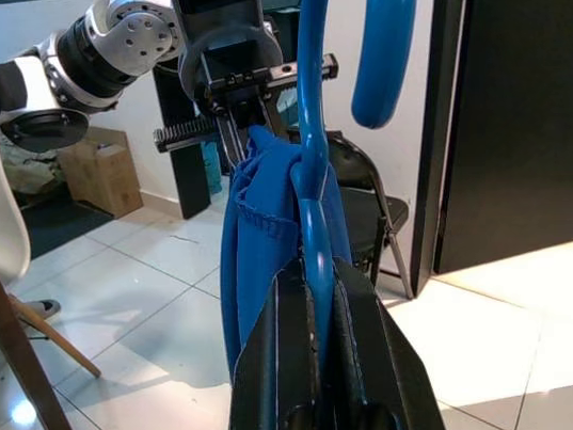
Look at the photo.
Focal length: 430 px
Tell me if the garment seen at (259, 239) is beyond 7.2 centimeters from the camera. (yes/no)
Yes.
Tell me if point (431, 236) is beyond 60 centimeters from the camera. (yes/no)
Yes.
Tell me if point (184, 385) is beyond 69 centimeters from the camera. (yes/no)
Yes.
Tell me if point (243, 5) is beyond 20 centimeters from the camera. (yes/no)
Yes.
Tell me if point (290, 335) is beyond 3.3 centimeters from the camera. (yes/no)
Yes.
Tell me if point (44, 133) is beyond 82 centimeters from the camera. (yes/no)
No.
